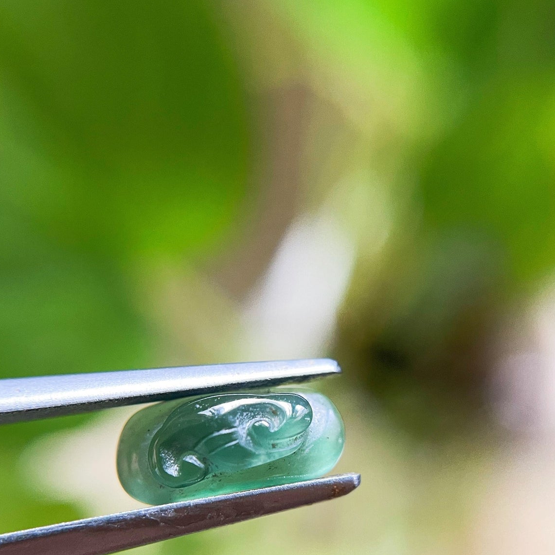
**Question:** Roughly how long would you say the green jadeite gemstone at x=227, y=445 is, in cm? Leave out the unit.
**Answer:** 1.1

